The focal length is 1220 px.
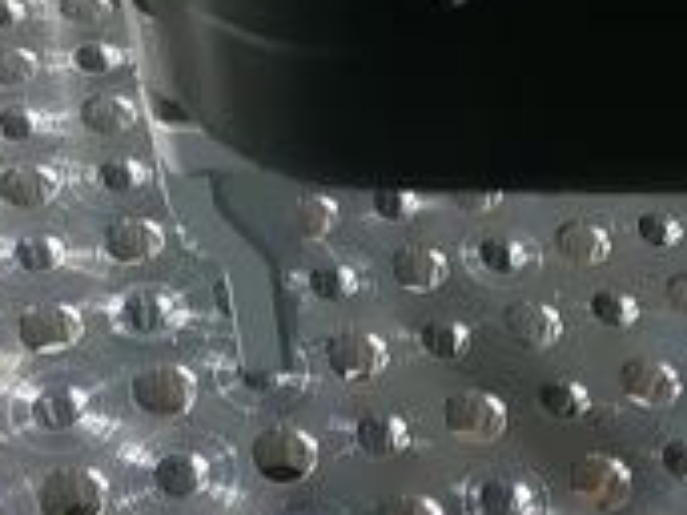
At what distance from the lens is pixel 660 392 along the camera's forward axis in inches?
7.22

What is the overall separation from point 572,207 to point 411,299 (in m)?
0.035

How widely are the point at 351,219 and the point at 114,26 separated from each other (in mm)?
61

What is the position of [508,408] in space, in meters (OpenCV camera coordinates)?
(0.024, 0.022, 0.178)

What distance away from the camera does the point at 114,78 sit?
0.216 metres

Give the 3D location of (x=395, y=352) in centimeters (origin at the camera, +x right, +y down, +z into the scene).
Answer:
(0.8, 1.4, 18.3)

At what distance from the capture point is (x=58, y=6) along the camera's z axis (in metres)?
0.227

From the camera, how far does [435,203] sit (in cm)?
20.2

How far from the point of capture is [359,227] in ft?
0.651

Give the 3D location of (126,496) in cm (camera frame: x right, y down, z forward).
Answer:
(-2.9, 3.2, 16.6)

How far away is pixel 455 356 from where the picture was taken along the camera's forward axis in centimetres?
18.4

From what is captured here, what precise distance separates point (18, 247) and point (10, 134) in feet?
0.085

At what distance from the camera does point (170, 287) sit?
188mm

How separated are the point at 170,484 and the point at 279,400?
20 mm

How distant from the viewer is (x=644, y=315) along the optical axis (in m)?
0.190

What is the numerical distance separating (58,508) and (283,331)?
38mm

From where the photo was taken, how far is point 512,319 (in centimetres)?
19.0
